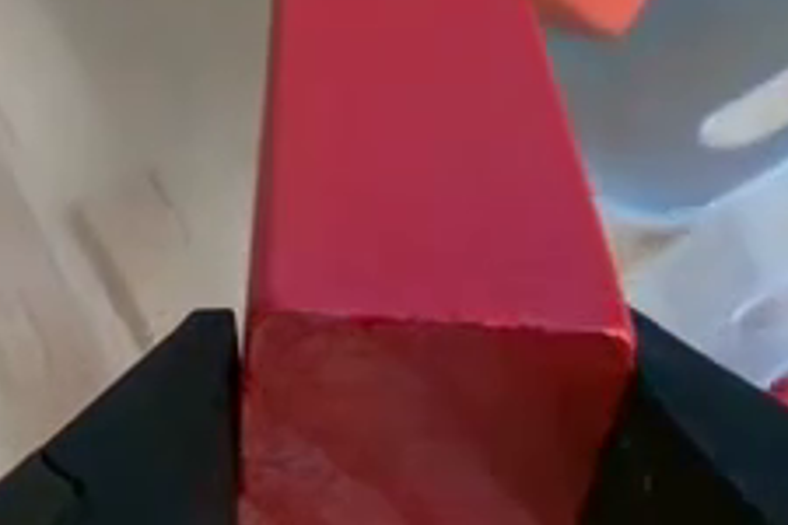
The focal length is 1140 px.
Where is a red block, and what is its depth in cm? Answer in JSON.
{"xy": [443, 323], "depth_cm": 8.3}
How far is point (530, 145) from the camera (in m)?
0.102
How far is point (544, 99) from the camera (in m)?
0.108
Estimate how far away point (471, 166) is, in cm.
9.9
